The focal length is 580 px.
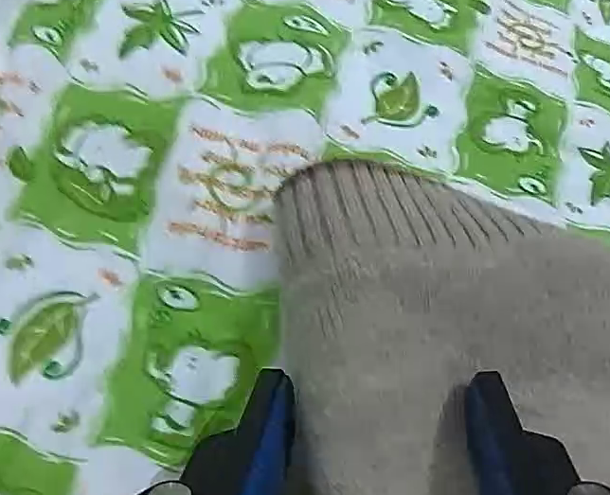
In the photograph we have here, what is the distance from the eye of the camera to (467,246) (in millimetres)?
141

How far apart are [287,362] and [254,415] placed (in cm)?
2.6

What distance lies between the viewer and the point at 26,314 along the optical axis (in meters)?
0.132

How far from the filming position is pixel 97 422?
4.91 inches

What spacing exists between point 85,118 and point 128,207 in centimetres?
3.1

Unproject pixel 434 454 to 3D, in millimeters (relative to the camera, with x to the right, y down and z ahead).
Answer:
(25, 42, 111)

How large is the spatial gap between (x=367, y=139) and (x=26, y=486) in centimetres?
13.4

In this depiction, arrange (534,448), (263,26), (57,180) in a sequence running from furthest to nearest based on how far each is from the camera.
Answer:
(263,26) → (57,180) → (534,448)

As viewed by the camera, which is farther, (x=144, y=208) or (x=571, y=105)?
(x=571, y=105)

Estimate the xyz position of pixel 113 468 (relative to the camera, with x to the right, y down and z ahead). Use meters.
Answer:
(-0.044, 0.049, 0.121)

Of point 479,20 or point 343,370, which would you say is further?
point 479,20

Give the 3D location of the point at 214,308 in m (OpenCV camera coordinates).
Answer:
(-0.023, 0.015, 0.144)

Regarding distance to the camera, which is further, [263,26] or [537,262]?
[263,26]

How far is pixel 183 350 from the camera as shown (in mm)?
138

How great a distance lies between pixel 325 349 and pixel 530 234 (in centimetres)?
6.5

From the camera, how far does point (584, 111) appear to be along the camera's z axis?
19.9 cm

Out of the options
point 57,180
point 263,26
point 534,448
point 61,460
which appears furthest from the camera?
point 263,26

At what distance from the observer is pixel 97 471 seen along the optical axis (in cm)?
12.0

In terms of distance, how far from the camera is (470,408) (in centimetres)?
11.0

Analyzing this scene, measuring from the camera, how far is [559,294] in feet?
0.454

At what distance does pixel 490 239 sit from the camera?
0.471 feet

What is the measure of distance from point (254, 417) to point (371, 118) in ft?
0.348

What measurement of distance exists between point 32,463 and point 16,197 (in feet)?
0.225
